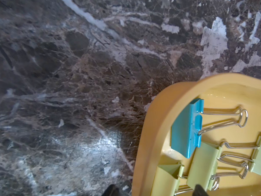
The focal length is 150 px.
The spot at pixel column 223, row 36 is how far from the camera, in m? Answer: roughly 0.142 m
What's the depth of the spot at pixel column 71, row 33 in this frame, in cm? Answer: roughly 12.5 cm
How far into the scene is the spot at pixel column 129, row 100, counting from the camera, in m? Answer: roughly 0.140 m
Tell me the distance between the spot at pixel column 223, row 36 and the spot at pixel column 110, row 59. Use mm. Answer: roughly 117 mm
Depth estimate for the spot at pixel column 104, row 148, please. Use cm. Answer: roughly 14.4 cm
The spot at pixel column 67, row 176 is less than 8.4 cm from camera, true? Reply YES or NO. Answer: NO
